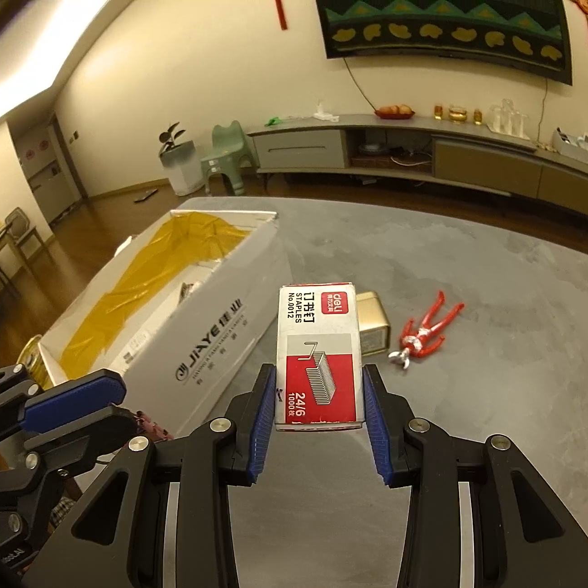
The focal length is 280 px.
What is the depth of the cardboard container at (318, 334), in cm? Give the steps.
Physical size ≈ 3.6 cm
Edge pixels: (277, 357), (360, 357)
Size in the image = 360 − 277 = 83 px
Distance = focal length × physical size / size in the image = 280 × 3.6 / 83 = 12.1 cm
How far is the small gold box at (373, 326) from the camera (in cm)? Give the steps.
Physical size ≈ 6.8 cm
Edge pixels: (370, 291), (376, 353)
Size in the image = √((376 − 370)² + (353 − 291)²) = 62 px
Distance = focal length × physical size / size in the image = 280 × 6.8 / 62 = 30.7 cm
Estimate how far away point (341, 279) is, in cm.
39.6
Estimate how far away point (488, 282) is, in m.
0.35
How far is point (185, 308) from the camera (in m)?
0.22
